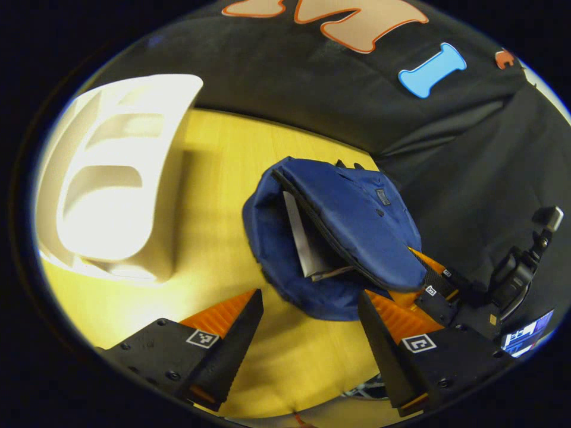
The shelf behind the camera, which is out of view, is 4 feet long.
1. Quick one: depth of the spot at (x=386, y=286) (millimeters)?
144
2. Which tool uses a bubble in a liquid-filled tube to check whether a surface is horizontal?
A spirit level.
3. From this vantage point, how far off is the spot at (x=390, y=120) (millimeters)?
452
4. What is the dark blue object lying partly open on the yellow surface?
It is a bag that resembles a backpack.
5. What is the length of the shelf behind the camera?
The shelf is 4 feet long.
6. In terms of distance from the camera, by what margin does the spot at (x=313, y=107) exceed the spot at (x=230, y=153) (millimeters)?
59
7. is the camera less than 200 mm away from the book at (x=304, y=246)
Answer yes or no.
no
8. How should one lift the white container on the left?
By its rim, keeping it level.
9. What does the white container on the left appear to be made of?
It appears to be made of plastic.
